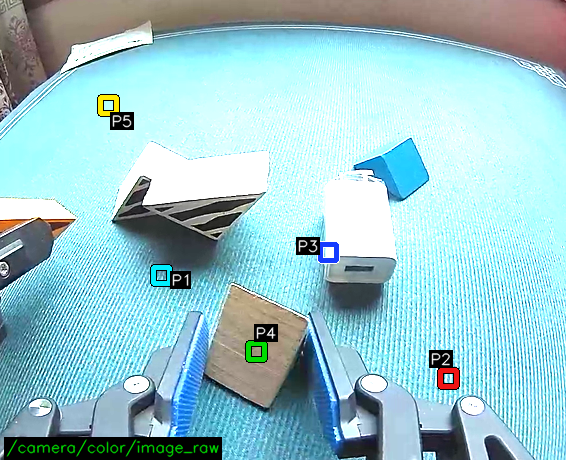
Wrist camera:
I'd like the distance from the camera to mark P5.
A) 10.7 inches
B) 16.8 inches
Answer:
A
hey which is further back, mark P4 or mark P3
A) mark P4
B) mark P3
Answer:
B
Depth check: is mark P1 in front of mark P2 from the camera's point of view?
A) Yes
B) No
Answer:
B
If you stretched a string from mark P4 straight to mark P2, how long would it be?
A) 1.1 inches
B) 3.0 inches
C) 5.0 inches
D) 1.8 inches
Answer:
B
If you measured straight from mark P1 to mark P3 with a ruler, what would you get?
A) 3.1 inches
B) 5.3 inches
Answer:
A
